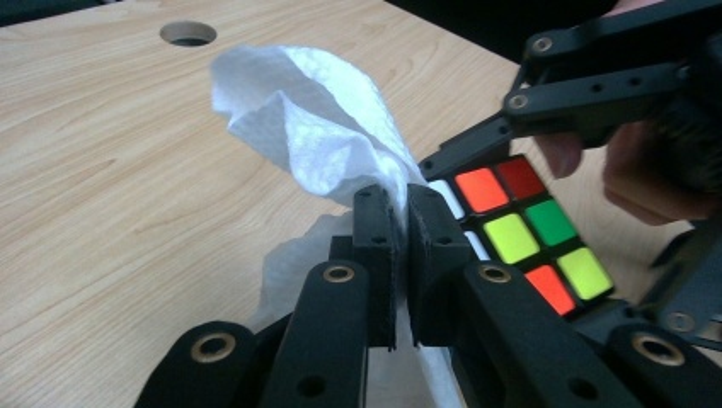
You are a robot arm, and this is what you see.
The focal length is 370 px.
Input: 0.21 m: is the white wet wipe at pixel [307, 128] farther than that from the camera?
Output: No
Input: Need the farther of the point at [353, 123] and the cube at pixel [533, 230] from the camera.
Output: The cube at pixel [533, 230]
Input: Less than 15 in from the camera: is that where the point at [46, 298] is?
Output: Yes
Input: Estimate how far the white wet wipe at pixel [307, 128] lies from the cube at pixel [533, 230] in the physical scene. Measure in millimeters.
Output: Approx. 78 mm
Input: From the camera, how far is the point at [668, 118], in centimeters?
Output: Approx. 11 cm
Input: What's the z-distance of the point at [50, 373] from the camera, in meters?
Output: Approx. 0.16 m
